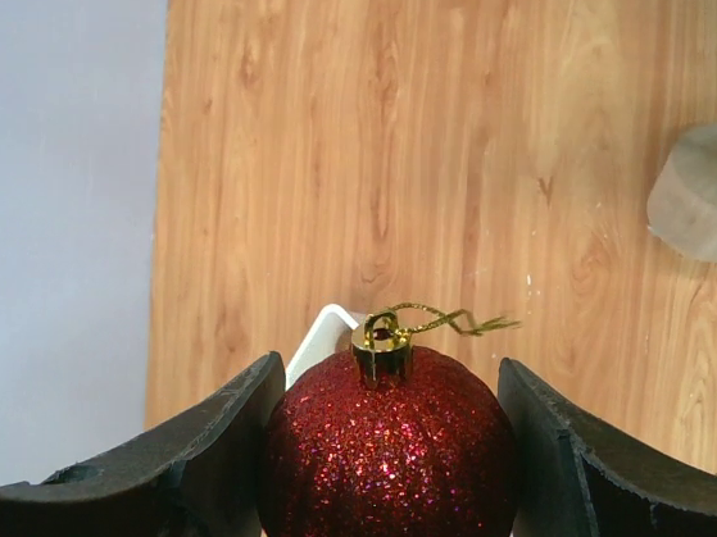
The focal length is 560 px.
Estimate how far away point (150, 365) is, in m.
0.707
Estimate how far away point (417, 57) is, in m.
0.510
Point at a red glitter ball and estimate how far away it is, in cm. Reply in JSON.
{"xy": [391, 472], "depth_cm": 9.8}
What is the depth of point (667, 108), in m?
0.403
